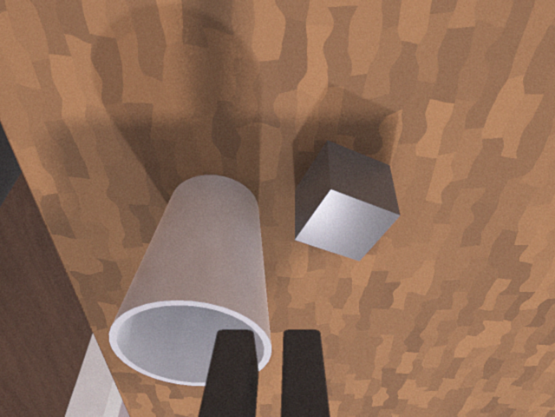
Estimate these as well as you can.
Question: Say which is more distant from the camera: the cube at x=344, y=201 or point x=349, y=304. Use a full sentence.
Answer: When the cube at x=344, y=201 and point x=349, y=304 are compared by camera distance, the farther is point x=349, y=304.

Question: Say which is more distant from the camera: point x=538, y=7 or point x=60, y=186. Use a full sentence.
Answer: When point x=538, y=7 and point x=60, y=186 are compared by camera distance, the farther is point x=60, y=186.

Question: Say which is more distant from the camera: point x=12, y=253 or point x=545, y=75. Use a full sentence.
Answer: When point x=12, y=253 and point x=545, y=75 are compared by camera distance, the farther is point x=12, y=253.

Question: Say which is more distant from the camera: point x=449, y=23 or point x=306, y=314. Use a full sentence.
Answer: When point x=449, y=23 and point x=306, y=314 are compared by camera distance, the farther is point x=306, y=314.

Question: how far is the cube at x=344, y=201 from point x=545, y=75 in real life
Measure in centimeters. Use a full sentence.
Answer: The vector from point x=545, y=75 to the cube at x=344, y=201 has a length of 10.2 centimetres.

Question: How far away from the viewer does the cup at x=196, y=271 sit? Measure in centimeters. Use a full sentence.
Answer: Looking through the camera, the cup at x=196, y=271 is about 20.1 centimetres away.

